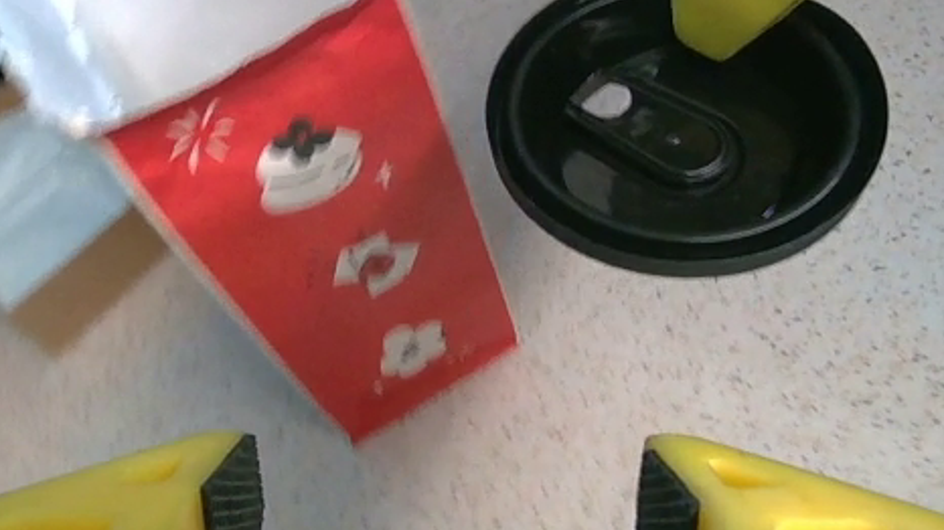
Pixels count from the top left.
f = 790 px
With the gripper as reference, the black lid at (687,126) sits to the right.
The left/right gap between the gripper fingers and the open red bag at (333,187) measures 43mm left.
Counting only the direction the gripper points, the open red bag at (333,187) is ahead of the jaw tips by 198mm.
In the pointing direction, the distance still to close between the jaws and the black lid at (687,126) is 116mm.
